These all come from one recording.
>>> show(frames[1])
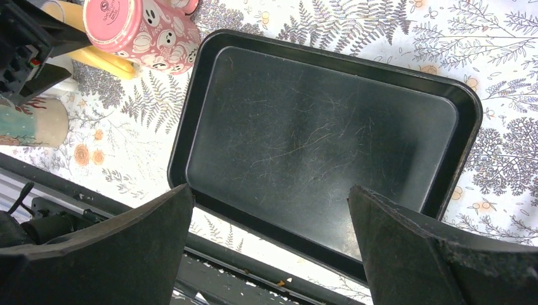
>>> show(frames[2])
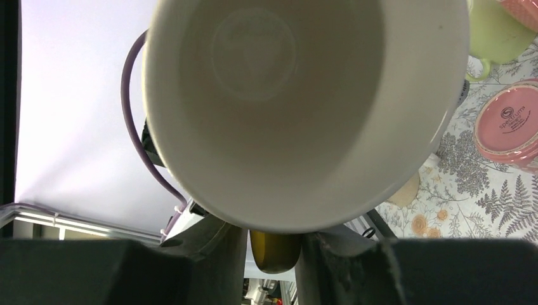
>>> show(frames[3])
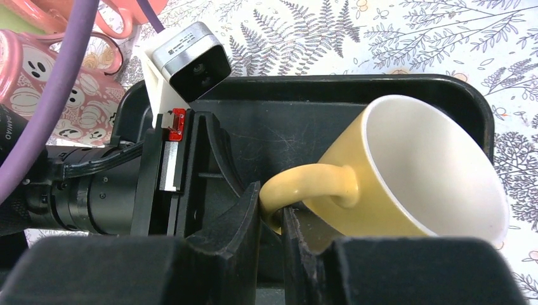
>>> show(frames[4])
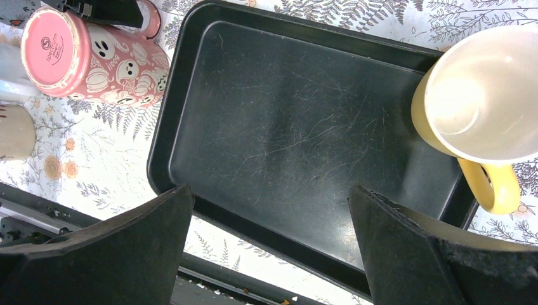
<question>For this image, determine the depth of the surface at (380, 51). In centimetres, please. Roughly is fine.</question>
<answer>Approximately 26 centimeters.</answer>
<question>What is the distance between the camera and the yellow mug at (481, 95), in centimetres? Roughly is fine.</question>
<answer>Approximately 23 centimeters.</answer>
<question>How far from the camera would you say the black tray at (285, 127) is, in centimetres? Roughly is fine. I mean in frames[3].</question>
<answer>Approximately 25 centimeters.</answer>
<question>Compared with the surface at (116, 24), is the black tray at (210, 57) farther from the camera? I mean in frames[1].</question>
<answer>Yes.</answer>
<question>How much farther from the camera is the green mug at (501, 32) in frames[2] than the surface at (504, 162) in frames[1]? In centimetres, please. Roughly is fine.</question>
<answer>10 centimeters.</answer>
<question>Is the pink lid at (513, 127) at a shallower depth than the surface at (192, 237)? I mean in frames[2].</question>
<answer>No.</answer>
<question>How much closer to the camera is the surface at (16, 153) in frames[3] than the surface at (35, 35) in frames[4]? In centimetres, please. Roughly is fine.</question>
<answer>15 centimeters.</answer>
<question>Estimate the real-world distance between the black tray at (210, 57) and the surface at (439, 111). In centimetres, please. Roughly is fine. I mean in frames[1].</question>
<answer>Approximately 30 centimeters.</answer>
